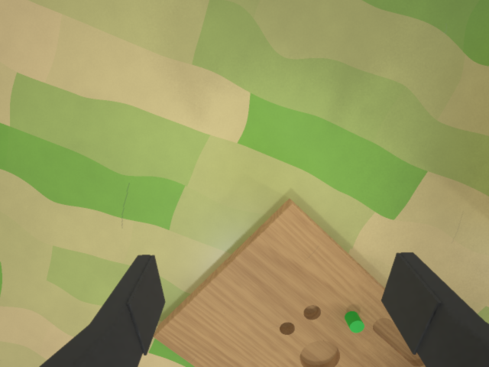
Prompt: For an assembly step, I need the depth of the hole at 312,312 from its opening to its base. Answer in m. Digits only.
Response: 0.007

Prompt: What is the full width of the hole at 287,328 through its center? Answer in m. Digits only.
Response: 0.012

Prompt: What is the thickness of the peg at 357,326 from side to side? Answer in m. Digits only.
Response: 0.011

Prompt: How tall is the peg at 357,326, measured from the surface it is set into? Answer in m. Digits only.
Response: 0.010

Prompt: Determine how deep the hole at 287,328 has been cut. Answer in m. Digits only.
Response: 0.007

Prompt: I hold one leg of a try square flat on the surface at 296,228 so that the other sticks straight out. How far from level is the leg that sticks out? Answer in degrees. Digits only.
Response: 90

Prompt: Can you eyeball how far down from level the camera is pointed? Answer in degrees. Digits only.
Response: 76

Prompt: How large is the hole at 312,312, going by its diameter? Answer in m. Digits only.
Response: 0.014

